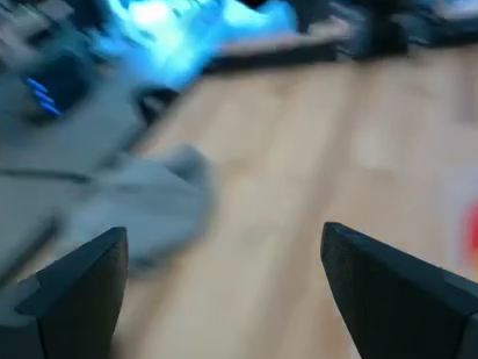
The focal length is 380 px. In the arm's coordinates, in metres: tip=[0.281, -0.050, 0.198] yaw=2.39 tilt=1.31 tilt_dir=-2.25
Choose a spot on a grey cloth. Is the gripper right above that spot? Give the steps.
Grey cloth: pixel (150, 214)
Where the gripper would land: below the image
Gap right in the image ≈ -0.106 m
Gap up in the image ≈ 0.251 m
Image right, in the arm's axes = (cos(yaw), sin(yaw)) = (cos(2.39), sin(2.39)) = (-0.731, 0.683)
Image up, in the arm's axes = (-sin(yaw), cos(yaw)) = (-0.683, -0.731)
Move = gap right · image right + gap up · image up = -0.106 · (-0.731, 0.683) + 0.251 · (-0.683, -0.731) = (-0.094, -0.256) m
Target = tip + move = (0.281, -0.050) + (-0.094, -0.256) = (0.187, -0.306) m
Distance to move = √((-0.094)² + (-0.256)²) = 0.273 m
Lined up (within 0.02 m)? 0.273 ≥ 0.02, so no
